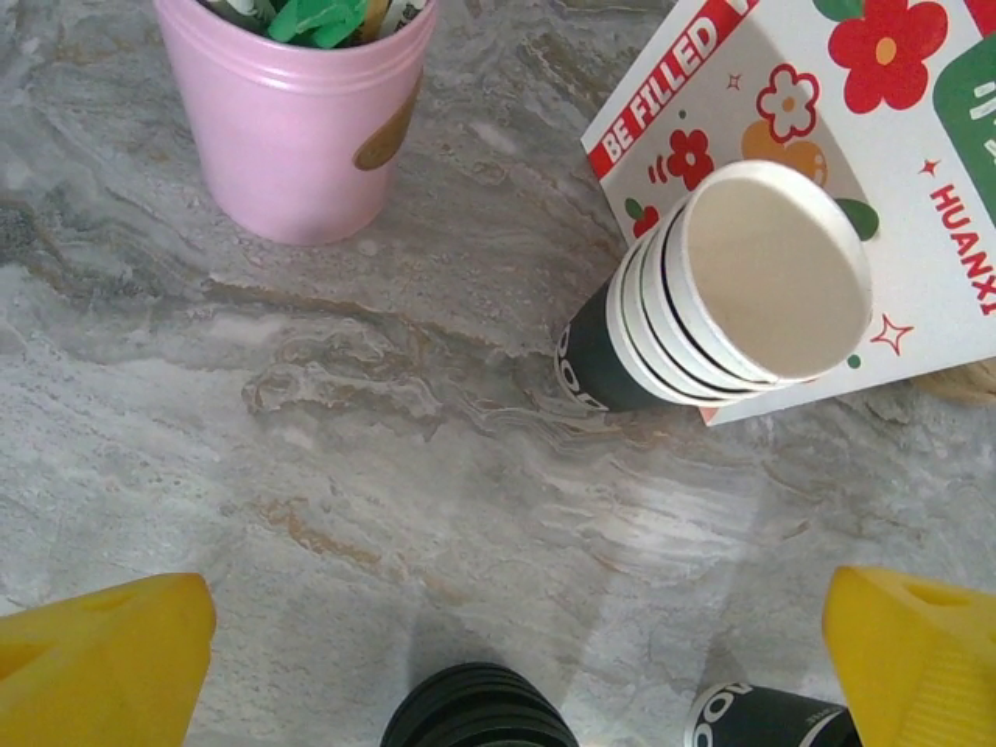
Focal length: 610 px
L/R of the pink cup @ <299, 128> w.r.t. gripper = left
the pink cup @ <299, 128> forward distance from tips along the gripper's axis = 187 millimeters
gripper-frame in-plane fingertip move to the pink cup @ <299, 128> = left 84 millimeters, then up 56 millimeters
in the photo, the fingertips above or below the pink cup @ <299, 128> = below
